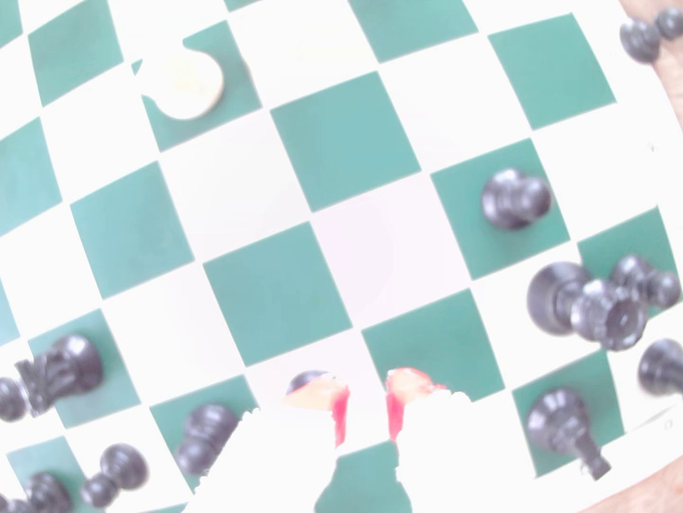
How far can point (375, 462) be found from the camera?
179 millimetres

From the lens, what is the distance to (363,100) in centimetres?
17.7

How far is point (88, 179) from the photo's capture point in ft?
0.586

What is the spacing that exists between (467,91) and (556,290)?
0.222 ft

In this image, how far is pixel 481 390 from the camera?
17.8 centimetres

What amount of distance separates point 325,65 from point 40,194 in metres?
0.107

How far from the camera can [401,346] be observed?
0.178 metres

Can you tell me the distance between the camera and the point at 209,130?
17.8 cm

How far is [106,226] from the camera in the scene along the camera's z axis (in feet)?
0.587

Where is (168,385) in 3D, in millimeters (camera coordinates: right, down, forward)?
(-56, 42, 180)

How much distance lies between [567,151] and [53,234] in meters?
0.174

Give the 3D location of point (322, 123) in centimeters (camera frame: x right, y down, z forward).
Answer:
(-0.6, -4.1, 17.7)

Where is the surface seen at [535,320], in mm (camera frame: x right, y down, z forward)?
(61, 20, 174)

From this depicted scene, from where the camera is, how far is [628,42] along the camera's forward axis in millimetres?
169

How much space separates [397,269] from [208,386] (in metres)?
0.070

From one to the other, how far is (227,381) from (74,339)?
0.179 ft

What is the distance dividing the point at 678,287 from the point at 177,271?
0.155 m

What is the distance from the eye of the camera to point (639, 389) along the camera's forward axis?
176mm
